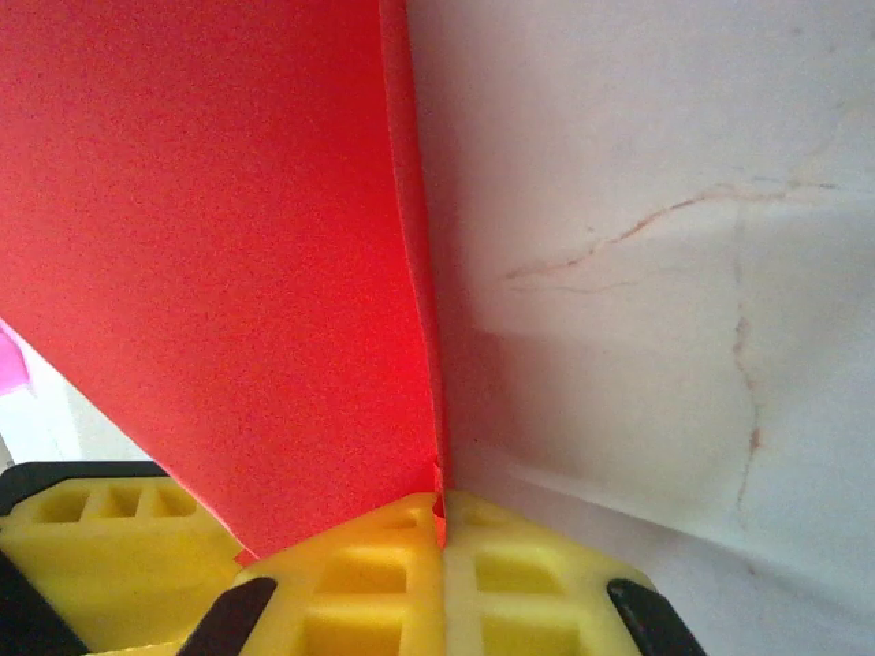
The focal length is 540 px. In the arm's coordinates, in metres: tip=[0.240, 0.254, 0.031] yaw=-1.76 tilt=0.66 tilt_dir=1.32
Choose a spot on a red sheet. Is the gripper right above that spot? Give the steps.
Red sheet: at (205, 212)
Where the gripper would land: (503, 462)
Error right in the image ~ -0.059 m
Error up in the image ~ 0.046 m
Image right, in the arm's axes = (cos(yaw), sin(yaw)) = (cos(-1.76), sin(-1.76)) = (-0.188, -0.982)
Image up, in the arm's axes = (-sin(yaw), cos(yaw)) = (0.982, -0.188)
Move = error right * image right + error up * image up = -0.059 * (-0.188, -0.982) + 0.046 * (0.982, -0.188) = (0.056, 0.049) m
Target = tip + move = (0.240, 0.254) + (0.056, 0.049) = (0.296, 0.303) m
Distance to move = sqrt(0.056**2 + 0.049**2) = 0.074 m
Lined up (within 0.02 m)? 0.074 >= 0.02, so no
